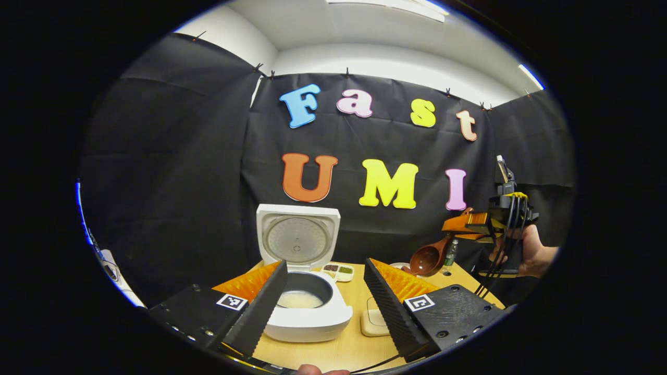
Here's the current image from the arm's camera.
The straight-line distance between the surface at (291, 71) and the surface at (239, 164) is 0.847 metres.
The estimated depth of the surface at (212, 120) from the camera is 0.617 metres.
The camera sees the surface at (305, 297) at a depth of 0.413 metres.
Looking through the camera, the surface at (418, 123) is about 0.824 metres away.
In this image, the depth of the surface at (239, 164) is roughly 0.852 metres.
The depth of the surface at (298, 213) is 0.414 metres.
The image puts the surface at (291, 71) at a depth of 0.884 metres.
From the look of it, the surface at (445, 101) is 0.788 metres from the camera.
